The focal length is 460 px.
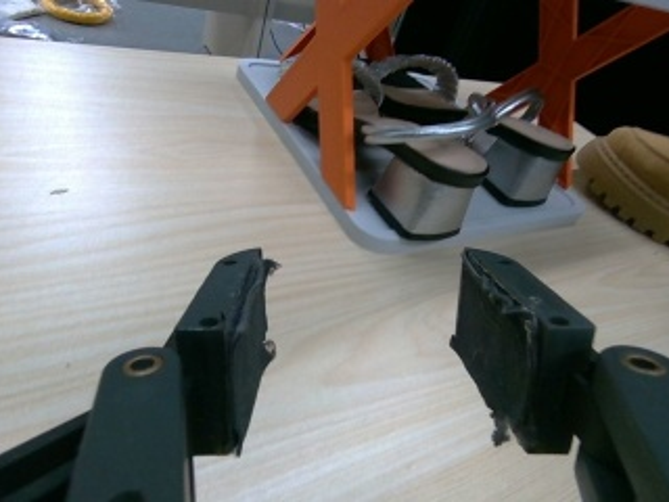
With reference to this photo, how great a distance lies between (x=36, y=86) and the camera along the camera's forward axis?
31.5cm

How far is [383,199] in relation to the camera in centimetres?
29.4

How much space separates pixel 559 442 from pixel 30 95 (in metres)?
0.363

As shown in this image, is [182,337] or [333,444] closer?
[182,337]

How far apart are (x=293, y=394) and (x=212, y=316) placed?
0.135m

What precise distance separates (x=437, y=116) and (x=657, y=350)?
9.59 inches

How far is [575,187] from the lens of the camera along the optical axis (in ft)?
1.460

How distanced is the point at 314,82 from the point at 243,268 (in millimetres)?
246

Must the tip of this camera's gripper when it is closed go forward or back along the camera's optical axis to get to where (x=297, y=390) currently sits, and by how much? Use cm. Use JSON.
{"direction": "forward", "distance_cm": 8.8}

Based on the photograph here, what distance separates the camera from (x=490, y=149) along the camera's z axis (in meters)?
0.362

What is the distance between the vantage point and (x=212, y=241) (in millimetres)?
254

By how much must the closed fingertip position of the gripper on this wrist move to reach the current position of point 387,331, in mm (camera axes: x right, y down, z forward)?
(21, 36, 130)

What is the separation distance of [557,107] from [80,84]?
39.4cm

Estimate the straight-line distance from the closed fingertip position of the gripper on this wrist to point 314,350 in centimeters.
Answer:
11.5

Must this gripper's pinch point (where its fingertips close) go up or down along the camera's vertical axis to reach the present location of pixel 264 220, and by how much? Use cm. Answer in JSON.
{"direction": "up", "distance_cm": 2.6}

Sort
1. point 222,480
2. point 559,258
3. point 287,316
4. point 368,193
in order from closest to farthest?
1. point 222,480
2. point 287,316
3. point 368,193
4. point 559,258

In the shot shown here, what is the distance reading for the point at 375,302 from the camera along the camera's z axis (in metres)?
0.257

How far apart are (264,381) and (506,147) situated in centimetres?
25.9

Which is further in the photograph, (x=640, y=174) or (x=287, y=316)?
(x=640, y=174)

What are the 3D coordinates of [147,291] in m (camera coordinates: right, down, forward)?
(-0.090, 0.020, 0.216)

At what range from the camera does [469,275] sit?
0.097 metres

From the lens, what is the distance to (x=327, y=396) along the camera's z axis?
8.02 inches

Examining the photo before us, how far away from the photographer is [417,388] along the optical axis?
222mm

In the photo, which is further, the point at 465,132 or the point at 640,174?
the point at 640,174

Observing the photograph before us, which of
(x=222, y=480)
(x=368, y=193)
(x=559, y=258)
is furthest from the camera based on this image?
(x=559, y=258)

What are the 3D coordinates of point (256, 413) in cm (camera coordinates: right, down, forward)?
(-3.3, 6.8, 18.8)

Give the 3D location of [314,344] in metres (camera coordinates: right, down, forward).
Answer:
(-0.010, 0.046, 0.223)
